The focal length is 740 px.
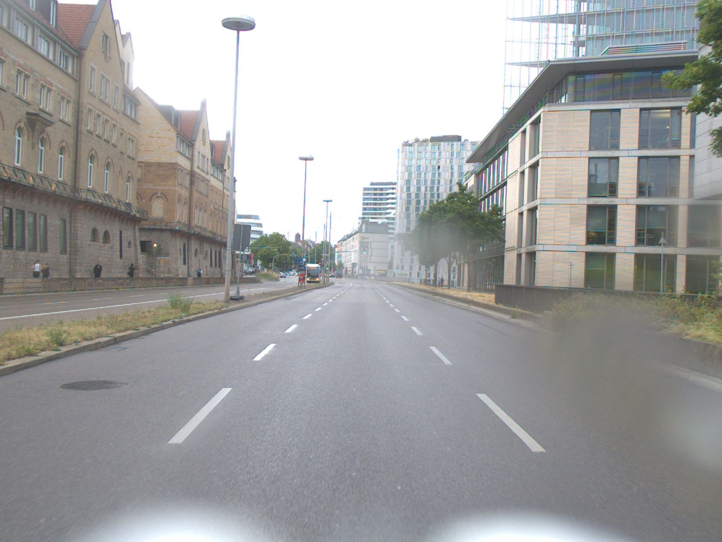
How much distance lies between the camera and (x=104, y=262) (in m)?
58.2

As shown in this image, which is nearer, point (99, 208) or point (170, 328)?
point (170, 328)

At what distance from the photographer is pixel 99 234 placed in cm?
5747

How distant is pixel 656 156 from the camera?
2323 inches

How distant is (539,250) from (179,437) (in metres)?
57.3

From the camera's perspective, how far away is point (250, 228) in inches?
1417

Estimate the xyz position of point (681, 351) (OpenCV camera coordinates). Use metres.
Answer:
(5.21, 1.24, 12.09)

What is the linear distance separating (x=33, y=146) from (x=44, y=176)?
8.58 feet

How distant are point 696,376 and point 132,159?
6285 centimetres

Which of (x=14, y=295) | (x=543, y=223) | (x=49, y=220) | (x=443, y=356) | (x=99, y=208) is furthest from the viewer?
(x=543, y=223)

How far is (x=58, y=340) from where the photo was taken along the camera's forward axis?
43.1 ft

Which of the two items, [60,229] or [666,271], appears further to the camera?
[666,271]

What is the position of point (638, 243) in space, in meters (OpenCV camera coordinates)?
(21.82, -2.10, 58.58)

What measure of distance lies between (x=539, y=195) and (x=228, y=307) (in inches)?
1545

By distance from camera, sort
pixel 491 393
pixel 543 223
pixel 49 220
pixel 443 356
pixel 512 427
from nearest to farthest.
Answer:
1. pixel 512 427
2. pixel 491 393
3. pixel 443 356
4. pixel 49 220
5. pixel 543 223

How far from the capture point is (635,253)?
59.0 metres

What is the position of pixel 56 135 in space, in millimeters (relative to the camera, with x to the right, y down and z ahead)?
(-20725, -8833, 50685)

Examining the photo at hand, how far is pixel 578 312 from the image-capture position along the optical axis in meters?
17.9

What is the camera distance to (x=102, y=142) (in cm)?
5786

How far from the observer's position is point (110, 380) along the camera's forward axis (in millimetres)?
10047

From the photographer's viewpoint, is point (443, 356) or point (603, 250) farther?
point (603, 250)

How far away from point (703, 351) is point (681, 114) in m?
6.60

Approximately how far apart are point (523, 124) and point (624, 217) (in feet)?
47.3
